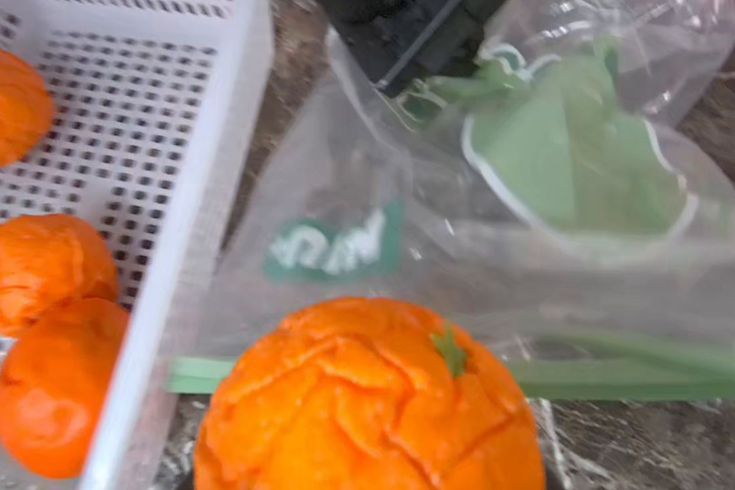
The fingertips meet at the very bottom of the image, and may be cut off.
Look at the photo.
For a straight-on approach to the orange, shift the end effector 0.000m left and 0.030m up.
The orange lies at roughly 0.064m from the camera.
